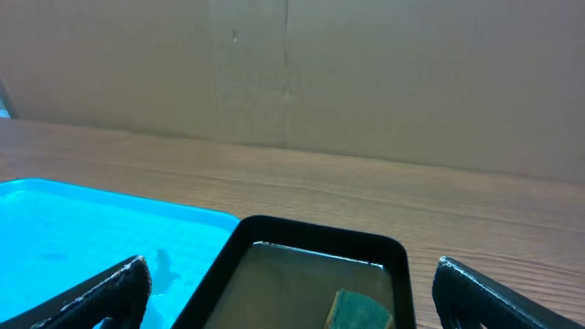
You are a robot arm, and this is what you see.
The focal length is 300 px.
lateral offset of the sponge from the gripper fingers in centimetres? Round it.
6 to the right
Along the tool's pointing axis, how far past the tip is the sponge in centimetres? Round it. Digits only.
11
